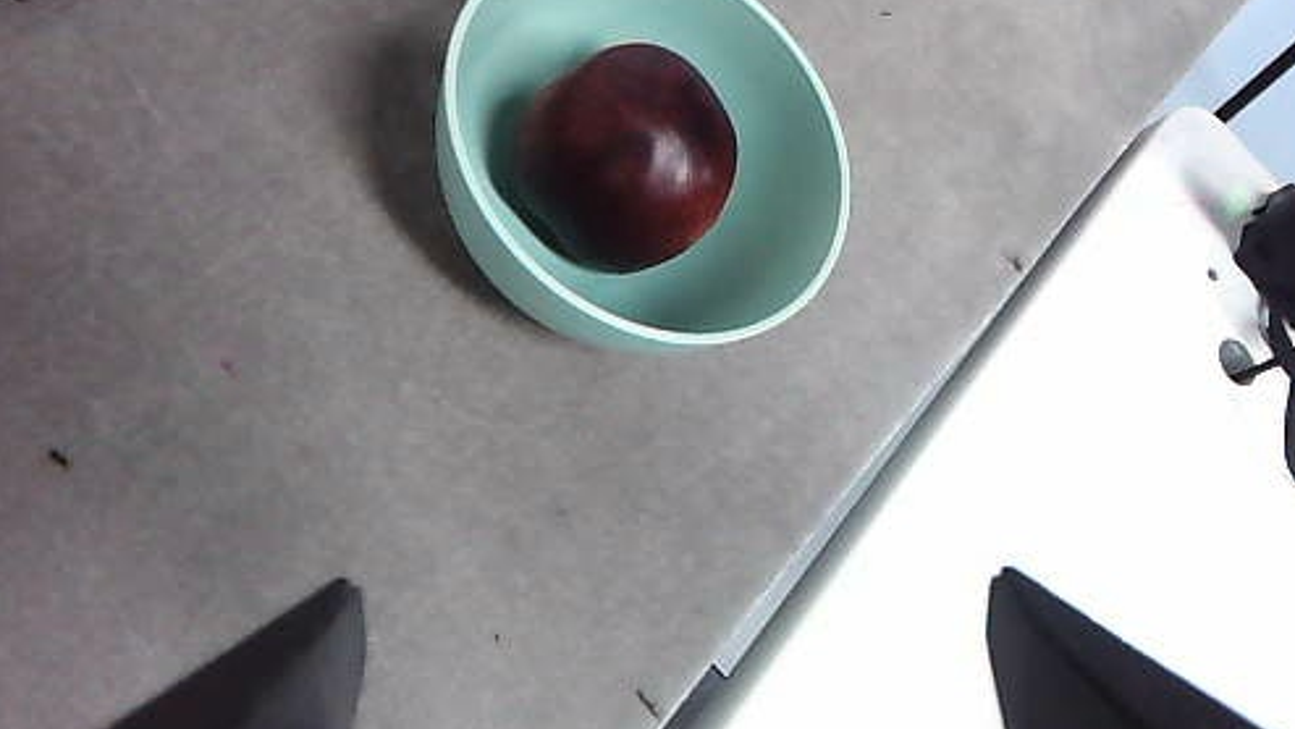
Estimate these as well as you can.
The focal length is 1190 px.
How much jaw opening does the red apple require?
~2.5 in
